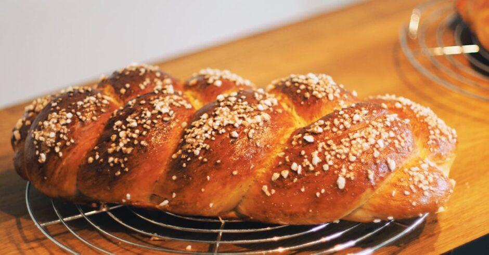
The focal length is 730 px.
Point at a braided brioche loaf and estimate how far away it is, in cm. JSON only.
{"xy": [236, 149], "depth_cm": 52.0}
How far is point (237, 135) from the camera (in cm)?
52.4
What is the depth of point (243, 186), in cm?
52.2
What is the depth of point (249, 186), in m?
0.523
